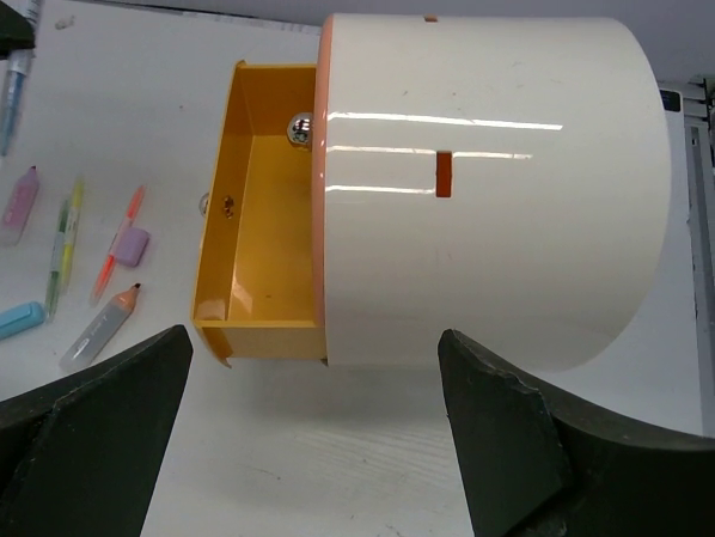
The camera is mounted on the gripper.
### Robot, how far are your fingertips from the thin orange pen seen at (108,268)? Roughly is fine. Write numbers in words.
four hundred seven millimetres

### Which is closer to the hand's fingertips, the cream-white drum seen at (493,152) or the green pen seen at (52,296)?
the cream-white drum

